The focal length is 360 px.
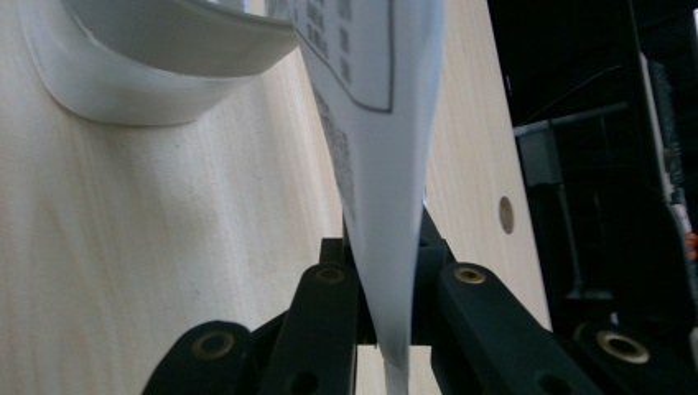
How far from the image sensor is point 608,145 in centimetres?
133.3

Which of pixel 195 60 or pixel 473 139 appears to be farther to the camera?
pixel 473 139

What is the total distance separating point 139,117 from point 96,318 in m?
0.09

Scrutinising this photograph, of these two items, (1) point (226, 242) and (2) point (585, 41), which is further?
(2) point (585, 41)

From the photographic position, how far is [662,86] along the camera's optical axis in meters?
1.07

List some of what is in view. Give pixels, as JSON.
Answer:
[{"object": "thin white pouch", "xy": [382, 157]}]

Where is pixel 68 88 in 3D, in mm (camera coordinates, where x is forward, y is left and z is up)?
(131, 103, 41)

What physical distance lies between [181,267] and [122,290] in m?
0.03

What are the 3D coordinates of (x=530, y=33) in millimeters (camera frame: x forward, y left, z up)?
(1584, -819, 736)

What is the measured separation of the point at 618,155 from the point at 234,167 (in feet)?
4.94

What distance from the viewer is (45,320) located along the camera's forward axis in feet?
0.44

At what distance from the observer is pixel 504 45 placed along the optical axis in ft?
5.49

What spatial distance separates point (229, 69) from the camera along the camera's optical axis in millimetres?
119

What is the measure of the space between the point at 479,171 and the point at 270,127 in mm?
284

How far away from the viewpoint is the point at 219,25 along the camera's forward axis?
9.4 centimetres

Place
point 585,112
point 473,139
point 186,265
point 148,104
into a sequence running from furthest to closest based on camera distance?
point 585,112, point 473,139, point 186,265, point 148,104

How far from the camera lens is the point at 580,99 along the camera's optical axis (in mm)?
1429

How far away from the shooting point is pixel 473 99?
431mm
